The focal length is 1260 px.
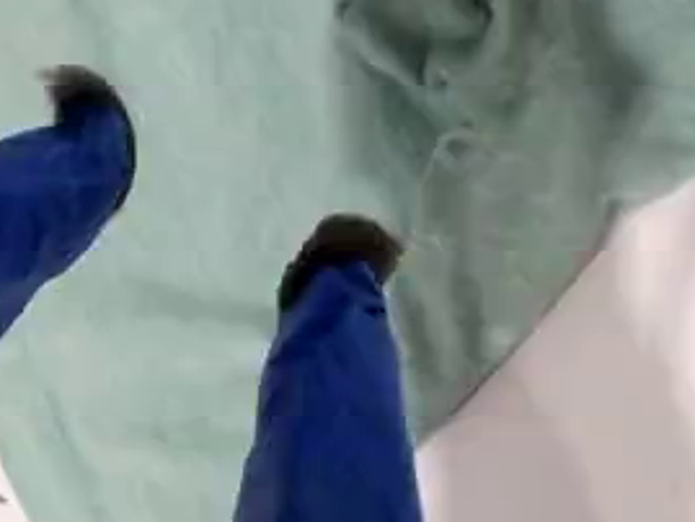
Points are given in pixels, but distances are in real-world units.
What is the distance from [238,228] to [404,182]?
49 millimetres

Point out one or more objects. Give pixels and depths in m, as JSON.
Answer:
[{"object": "tshirt", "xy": [241, 52], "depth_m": 0.317}]

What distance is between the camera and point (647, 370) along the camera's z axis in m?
0.309

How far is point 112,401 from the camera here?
14.09 inches

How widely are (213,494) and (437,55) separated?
14.1 centimetres

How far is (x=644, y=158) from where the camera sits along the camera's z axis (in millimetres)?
290

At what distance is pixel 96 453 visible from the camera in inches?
14.32

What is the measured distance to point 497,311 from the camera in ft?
1.031

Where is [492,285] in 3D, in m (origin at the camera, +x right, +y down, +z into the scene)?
(0.035, 0.006, 0.312)

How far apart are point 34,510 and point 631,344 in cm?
18.5

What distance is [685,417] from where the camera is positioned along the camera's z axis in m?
0.309

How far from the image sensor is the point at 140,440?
14.09 inches

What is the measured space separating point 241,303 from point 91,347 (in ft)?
0.163

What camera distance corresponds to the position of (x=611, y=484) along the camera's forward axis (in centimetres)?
31.9

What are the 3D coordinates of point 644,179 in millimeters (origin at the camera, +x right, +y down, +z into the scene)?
(67, -18, 292)
